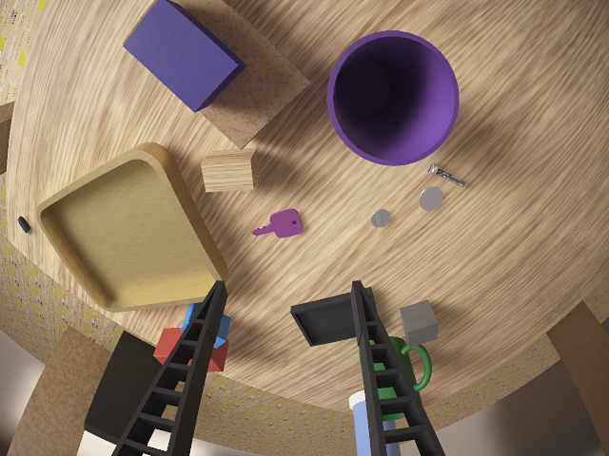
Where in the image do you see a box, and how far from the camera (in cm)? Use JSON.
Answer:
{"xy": [254, 83], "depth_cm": 16.3}

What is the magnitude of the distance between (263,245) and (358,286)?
0.155 m

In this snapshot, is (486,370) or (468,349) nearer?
(468,349)

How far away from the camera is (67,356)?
1.463m

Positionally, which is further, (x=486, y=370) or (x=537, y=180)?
(x=486, y=370)

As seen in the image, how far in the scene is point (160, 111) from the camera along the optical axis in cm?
19.5

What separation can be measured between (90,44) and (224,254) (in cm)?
24.8

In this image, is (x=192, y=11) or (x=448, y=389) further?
(x=448, y=389)

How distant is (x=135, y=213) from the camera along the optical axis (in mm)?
243

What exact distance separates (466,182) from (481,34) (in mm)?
140

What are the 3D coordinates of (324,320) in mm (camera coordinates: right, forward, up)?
(24, 328, -114)

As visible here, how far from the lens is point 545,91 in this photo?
17.5cm

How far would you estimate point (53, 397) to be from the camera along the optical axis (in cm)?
116.0

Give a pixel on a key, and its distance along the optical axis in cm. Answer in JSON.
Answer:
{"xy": [282, 224], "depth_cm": 25.2}

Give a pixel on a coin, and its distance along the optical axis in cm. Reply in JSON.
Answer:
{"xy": [380, 218], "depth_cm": 25.1}

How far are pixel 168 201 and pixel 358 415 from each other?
1.571 ft

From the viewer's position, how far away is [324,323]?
1.085 ft

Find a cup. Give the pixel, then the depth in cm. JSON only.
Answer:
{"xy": [393, 98], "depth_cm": 18.3}

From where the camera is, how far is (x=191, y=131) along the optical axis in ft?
0.677

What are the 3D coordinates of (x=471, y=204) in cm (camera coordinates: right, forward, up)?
(16.9, 24.5, 2.4)

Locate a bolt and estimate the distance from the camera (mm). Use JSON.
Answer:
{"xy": [444, 175], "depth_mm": 220}

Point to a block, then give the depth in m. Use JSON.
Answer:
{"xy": [230, 170], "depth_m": 0.195}

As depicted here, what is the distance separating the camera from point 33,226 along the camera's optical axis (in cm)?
25.3
